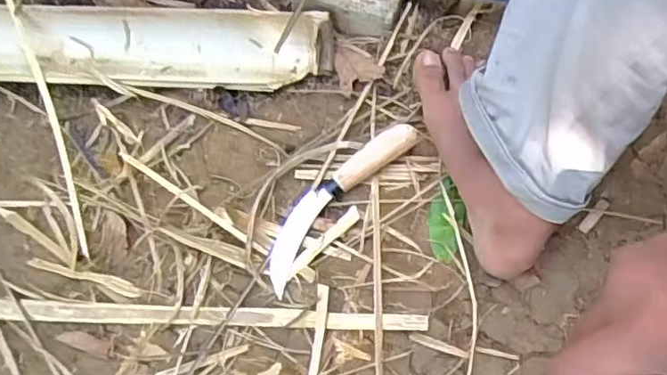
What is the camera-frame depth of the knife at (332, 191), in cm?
59.3
